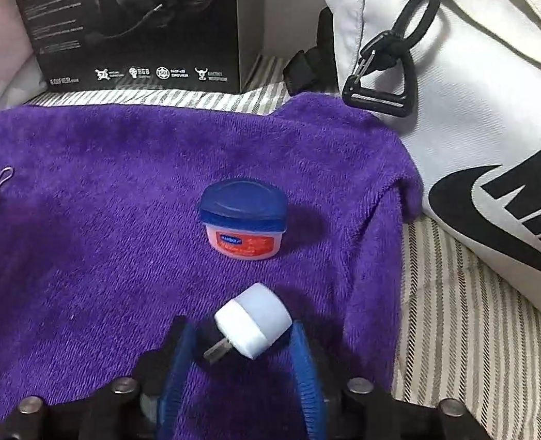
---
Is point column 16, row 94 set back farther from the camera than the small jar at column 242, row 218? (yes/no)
yes

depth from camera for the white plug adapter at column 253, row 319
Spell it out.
eleven centimetres

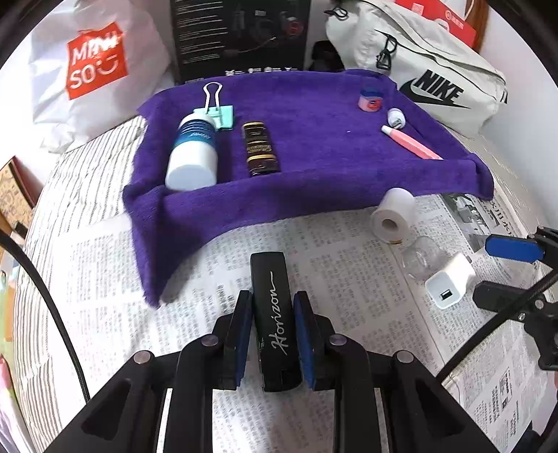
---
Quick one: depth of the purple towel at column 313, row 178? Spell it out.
thirteen centimetres

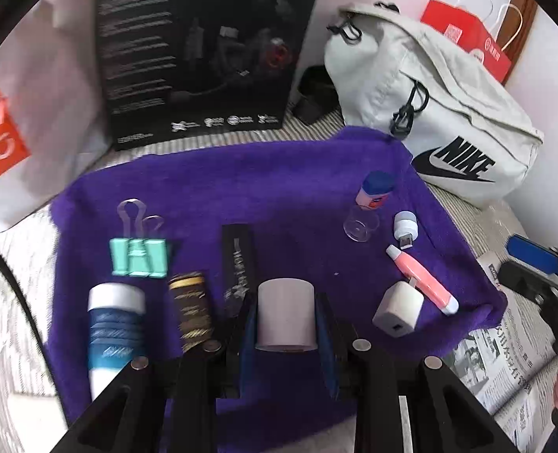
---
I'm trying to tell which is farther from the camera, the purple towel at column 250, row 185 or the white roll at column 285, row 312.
the purple towel

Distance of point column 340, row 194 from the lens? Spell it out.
twenty-three centimetres

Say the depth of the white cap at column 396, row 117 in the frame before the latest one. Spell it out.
twenty-three centimetres

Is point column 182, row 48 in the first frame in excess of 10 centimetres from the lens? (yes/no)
yes

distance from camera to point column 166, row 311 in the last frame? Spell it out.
fourteen centimetres

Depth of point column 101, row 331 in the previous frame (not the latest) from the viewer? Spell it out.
ten centimetres

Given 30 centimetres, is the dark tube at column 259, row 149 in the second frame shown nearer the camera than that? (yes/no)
yes

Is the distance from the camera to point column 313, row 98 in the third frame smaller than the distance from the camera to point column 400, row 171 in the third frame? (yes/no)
no

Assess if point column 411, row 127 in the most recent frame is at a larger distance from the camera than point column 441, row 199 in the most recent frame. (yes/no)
no

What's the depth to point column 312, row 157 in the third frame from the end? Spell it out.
sixteen centimetres

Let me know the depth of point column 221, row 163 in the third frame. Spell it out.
nineteen centimetres

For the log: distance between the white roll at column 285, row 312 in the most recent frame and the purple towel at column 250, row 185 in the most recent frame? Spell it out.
thirteen centimetres

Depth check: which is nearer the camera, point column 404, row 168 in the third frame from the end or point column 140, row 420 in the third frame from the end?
point column 140, row 420 in the third frame from the end

